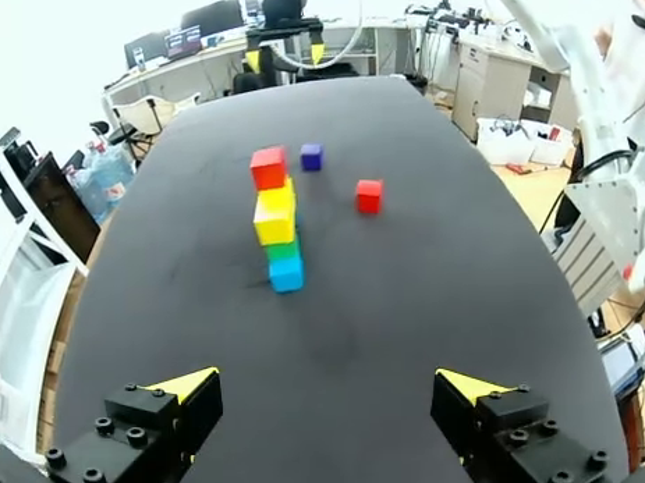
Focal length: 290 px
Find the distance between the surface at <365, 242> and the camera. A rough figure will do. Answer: 35 cm.
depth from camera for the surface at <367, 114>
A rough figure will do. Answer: 59 cm.
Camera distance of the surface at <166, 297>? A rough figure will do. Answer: 32 cm.
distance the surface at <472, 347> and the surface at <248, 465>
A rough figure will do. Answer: 24 cm.
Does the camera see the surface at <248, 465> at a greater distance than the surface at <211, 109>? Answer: No.
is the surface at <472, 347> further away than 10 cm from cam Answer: Yes.
